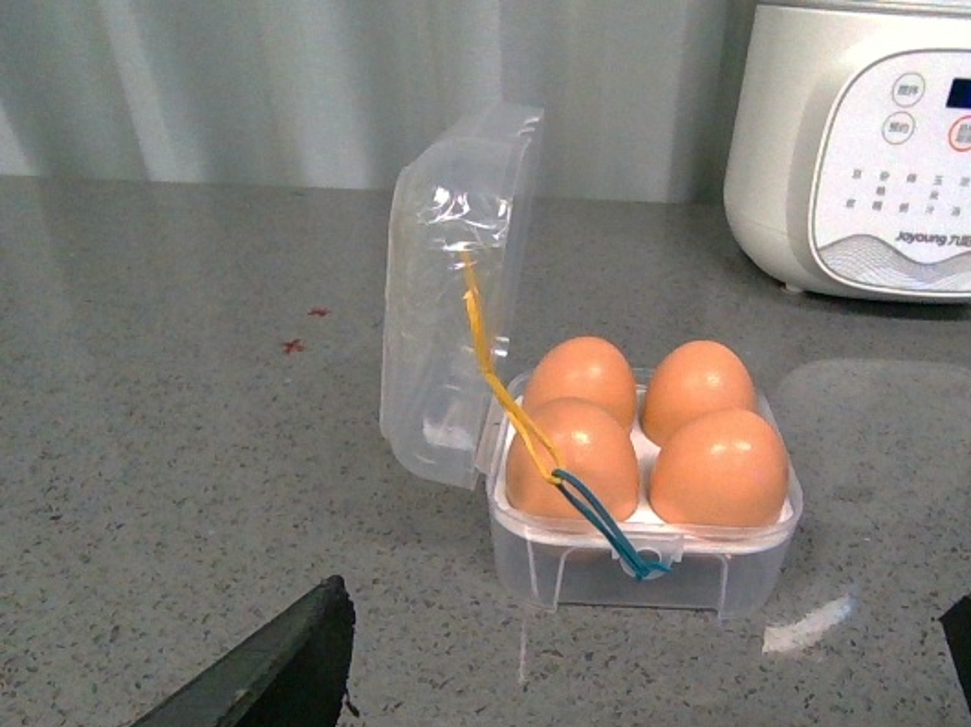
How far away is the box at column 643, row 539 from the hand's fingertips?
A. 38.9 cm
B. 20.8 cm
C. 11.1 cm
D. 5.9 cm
C
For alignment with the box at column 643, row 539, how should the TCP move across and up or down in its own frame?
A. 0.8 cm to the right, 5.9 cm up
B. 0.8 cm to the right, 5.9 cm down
B
